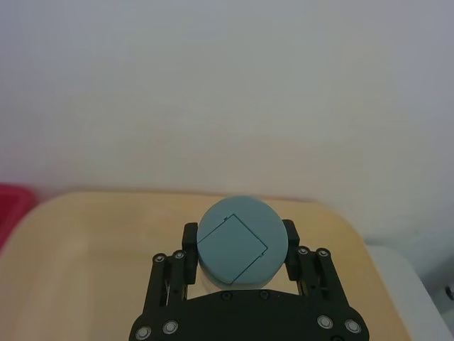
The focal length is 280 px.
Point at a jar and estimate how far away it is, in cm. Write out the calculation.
Position in the image: (241, 238)
Opposite edges: (196, 241), (287, 241)
Span in pixels = 287 - 196 = 91 px
True span ≈ 4.9 cm
Depth = focal length * true span / span in pixels = 280 * 4.9 / 91 = 15.1 cm
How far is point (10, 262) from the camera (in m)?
0.239
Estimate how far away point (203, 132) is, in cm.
27.2
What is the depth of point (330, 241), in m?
0.359
